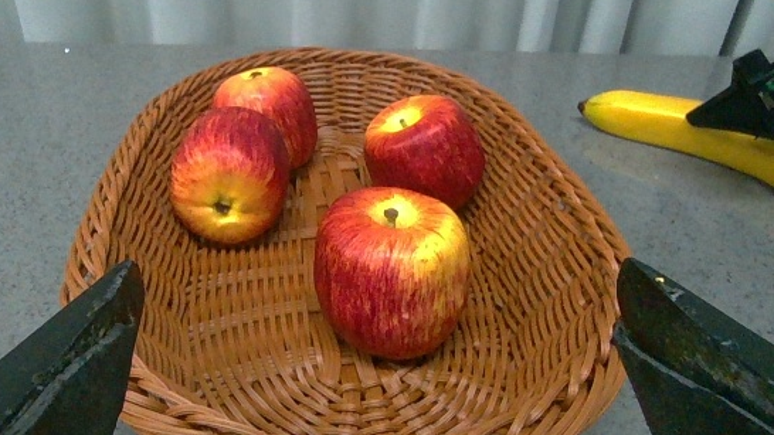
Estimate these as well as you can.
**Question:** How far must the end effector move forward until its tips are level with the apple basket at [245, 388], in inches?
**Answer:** about 3.1in

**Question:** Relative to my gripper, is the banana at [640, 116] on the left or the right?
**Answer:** right

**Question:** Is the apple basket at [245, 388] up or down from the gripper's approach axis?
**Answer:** down

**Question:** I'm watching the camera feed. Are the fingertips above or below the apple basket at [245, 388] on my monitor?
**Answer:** above

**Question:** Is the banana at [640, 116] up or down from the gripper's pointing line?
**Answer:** down

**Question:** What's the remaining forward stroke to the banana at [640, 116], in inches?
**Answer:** about 12.9in

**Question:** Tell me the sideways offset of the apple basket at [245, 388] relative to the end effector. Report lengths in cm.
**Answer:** left: 4.0cm

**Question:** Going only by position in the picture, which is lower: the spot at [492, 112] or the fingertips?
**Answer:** the fingertips

